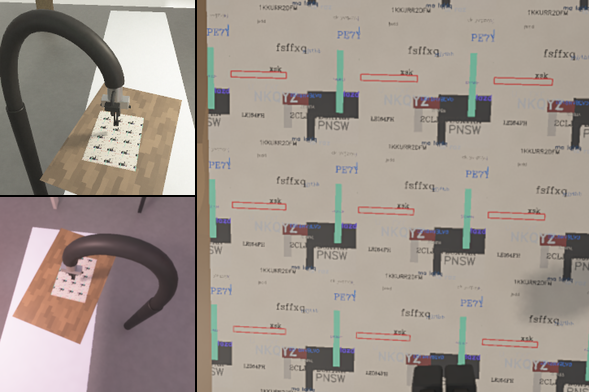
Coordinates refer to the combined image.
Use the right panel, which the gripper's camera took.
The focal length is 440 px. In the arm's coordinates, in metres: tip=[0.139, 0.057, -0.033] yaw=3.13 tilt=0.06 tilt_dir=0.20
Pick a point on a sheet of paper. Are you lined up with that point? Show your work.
Sheet of paper: pixel (447, 211)
Spot straight below the gripper: (448, 345)
Error right in the picture ≈ 0.001 m
Error up in the picture ≈ 0.061 m
Picture right, in the arm's axes = (cos(yaw), sin(yaw)) = (cos(3.13), sin(3.13)) = (-1.000, 0.012)
Picture up, in the arm's axes = (-sin(yaw), cos(yaw)) = (-0.012, -1.000)
Move = error right × picture right + error up × picture up = 0.001 × (-1.000, 0.012) + 0.061 × (-0.012, -1.000) = (-0.002, -0.061) m
Goal = tip + move = (0.139, 0.057) + (-0.002, -0.061) = (0.137, -0.004) m
Length of the move = √((-0.002)² + (-0.061)²) = 0.061 m
Lined up (within 0.02 m)? 0.061 ≥ 0.02, so no
